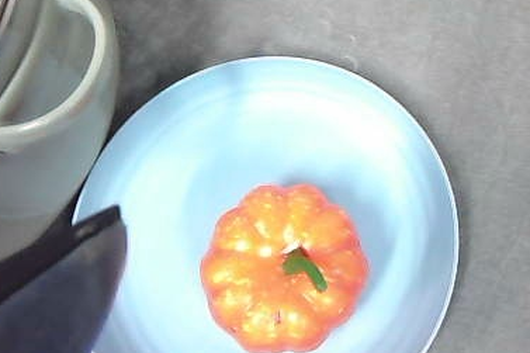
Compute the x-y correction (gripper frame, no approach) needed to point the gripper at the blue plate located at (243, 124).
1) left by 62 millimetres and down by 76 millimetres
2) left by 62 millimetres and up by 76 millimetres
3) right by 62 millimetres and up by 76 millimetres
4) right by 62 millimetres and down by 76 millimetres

1

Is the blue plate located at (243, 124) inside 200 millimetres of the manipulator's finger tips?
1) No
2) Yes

1

